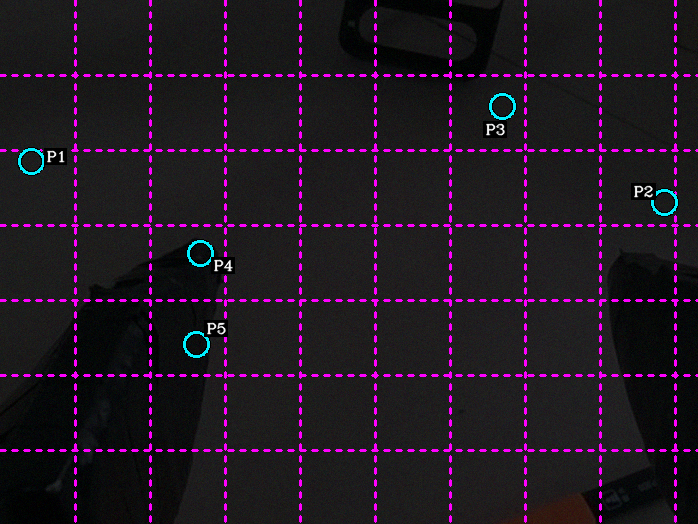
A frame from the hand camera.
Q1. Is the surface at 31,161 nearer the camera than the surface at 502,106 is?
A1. Yes

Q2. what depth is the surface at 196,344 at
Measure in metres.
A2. 0.093 meters

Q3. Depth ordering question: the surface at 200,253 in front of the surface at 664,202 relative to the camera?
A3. Yes

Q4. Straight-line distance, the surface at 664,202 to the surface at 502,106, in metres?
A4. 0.086 meters

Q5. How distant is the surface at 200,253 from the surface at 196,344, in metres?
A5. 0.014 meters

